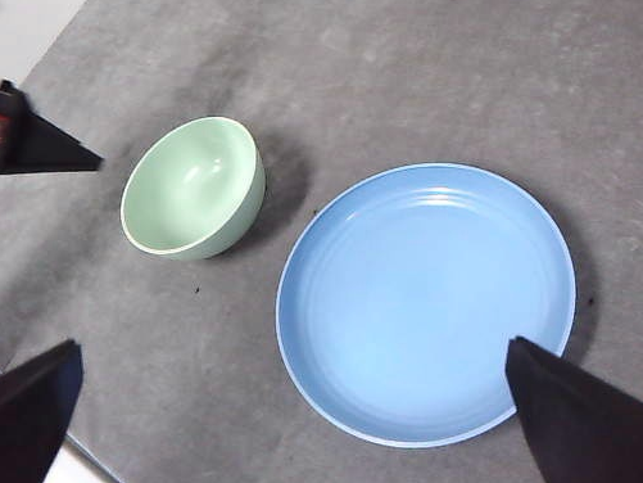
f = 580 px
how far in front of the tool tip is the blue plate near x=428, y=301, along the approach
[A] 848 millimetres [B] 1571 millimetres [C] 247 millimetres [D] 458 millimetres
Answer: [C]
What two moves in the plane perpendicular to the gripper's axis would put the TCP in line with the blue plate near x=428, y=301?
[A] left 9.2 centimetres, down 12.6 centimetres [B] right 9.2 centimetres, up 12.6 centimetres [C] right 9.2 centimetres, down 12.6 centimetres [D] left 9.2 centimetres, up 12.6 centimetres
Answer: [C]
